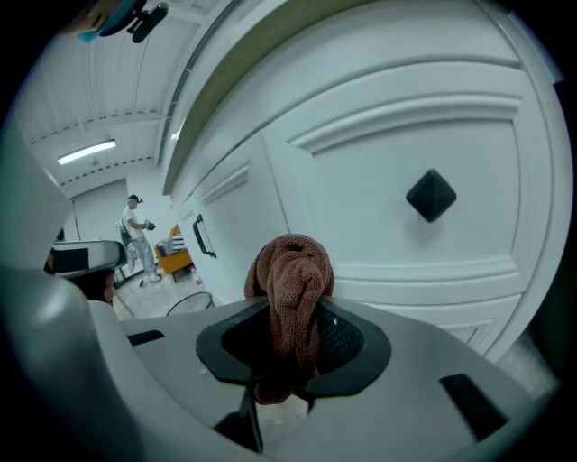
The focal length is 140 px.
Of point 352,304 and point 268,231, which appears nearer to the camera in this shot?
point 352,304

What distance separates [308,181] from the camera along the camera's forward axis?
131mm

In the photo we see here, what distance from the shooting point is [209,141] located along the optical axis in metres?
0.204

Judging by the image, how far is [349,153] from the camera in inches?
4.09

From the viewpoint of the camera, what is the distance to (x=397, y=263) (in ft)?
0.361

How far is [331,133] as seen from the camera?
101mm

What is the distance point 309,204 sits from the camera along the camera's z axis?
139 millimetres

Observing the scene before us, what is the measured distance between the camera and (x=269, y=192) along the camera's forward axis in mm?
163

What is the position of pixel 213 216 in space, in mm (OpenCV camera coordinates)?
(-176, -29, 281)

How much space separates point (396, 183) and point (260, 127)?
0.509ft

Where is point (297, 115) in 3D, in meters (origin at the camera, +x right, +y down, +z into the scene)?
(0.006, -0.110, 0.109)

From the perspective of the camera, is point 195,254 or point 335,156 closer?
point 335,156

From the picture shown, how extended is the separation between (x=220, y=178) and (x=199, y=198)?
130 millimetres

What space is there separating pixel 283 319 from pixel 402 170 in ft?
0.455

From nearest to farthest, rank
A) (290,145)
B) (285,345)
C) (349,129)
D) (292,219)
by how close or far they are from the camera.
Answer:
(285,345) → (349,129) → (290,145) → (292,219)

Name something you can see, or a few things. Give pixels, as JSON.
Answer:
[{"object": "person", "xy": [134, 220]}, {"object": "knob", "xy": [431, 195]}, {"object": "cloth", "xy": [291, 272]}]

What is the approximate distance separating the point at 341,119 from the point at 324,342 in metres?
0.168

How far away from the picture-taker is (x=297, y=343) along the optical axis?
0.073 meters
